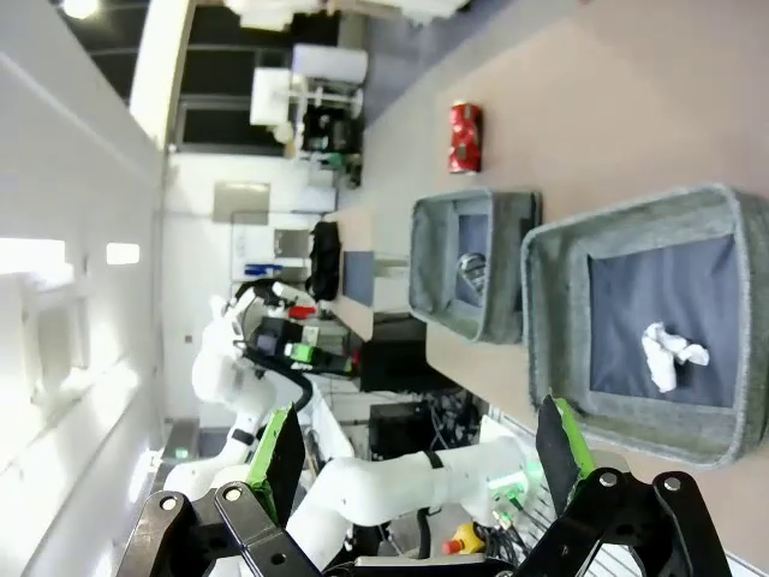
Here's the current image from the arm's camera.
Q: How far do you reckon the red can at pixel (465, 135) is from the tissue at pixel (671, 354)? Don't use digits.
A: fifty-three centimetres
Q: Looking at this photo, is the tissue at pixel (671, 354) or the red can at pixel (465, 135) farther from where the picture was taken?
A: the red can
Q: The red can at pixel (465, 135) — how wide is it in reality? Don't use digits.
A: six centimetres
